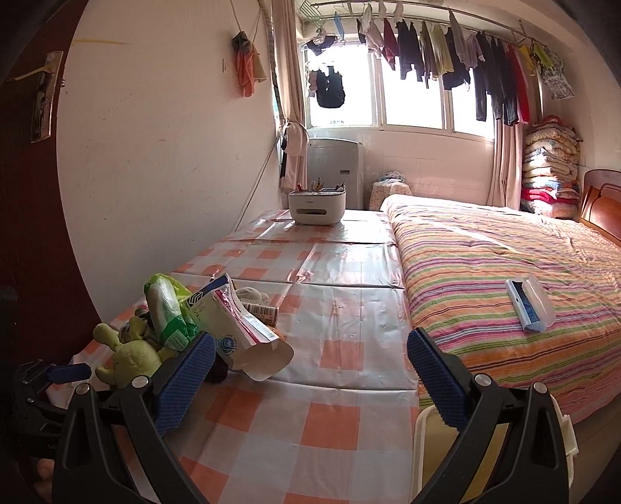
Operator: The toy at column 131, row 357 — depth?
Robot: That's 17 cm.
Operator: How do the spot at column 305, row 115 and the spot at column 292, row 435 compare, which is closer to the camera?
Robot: Going with the spot at column 292, row 435.
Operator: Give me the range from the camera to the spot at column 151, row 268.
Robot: The depth is 68 cm.
